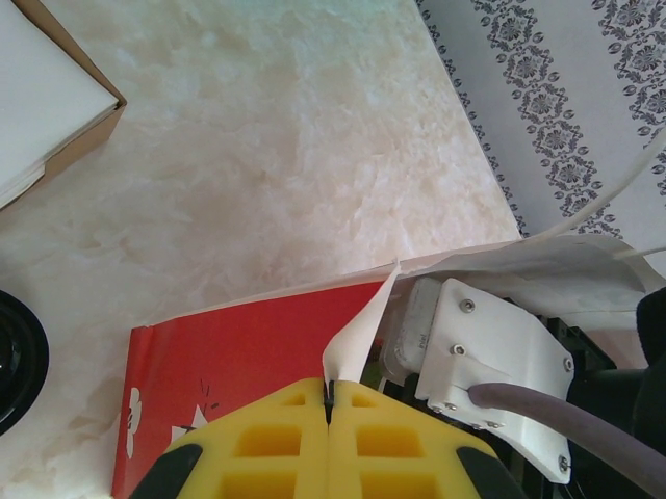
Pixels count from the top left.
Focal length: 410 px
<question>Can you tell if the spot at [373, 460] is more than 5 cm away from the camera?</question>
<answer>yes</answer>
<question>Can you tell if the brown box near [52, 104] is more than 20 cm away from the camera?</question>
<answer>yes</answer>
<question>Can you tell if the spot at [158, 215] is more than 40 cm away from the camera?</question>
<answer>no</answer>
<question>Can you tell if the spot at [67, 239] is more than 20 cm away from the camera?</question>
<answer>yes</answer>
